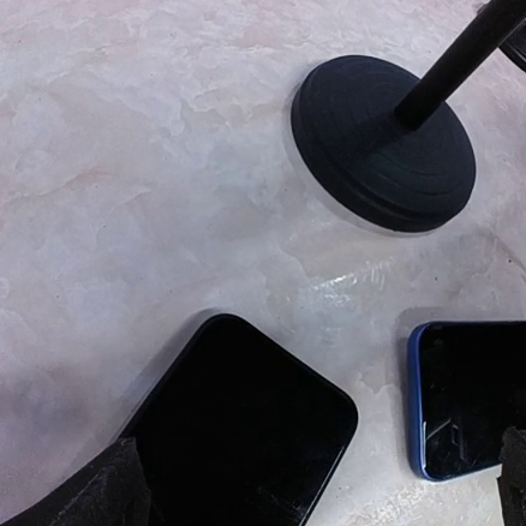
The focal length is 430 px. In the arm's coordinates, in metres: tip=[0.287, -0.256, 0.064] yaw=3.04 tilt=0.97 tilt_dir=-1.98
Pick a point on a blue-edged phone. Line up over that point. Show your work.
Blue-edged phone: pixel (485, 378)
Spot straight below the gripper: (263, 458)
Offset right in the image ≈ 0.108 m
Offset up in the image ≈ 0.031 m
Image right, in the arm's axes = (cos(yaw), sin(yaw)) = (cos(3.04), sin(3.04)) = (-0.995, 0.101)
Image up, in the arm's axes = (-sin(yaw), cos(yaw)) = (-0.101, -0.995)
Move = offset right × image right + offset up × image up = 0.108 × (-0.995, 0.101) + 0.031 × (-0.101, -0.995) = (-0.111, -0.020) m
Goal = tip + move = (0.287, -0.256) + (-0.111, -0.020) = (0.176, -0.276) m
Length of the move = √((-0.111)² + (-0.020)²) = 0.113 m
Lined up already (within 0.02 m)? 0.113 ≥ 0.02, so no
